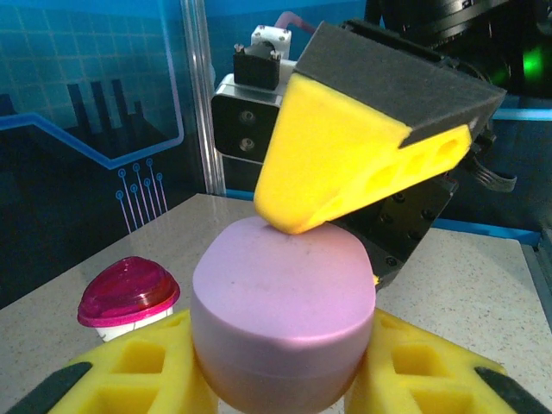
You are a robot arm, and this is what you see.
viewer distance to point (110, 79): 23.9 inches
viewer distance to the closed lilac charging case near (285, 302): 2.5 inches
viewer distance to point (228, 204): 31.4 inches
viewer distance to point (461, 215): 26.5 inches
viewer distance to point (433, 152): 3.6 inches
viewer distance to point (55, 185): 21.4 inches
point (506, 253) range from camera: 21.8 inches
